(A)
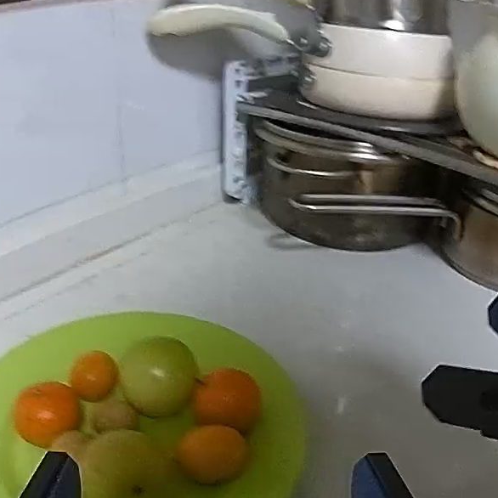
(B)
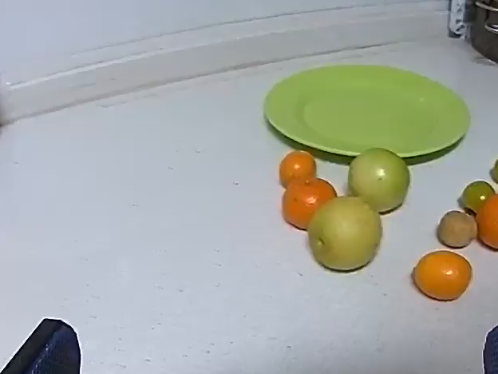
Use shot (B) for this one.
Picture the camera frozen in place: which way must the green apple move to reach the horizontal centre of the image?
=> left
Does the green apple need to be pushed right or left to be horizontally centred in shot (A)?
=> right
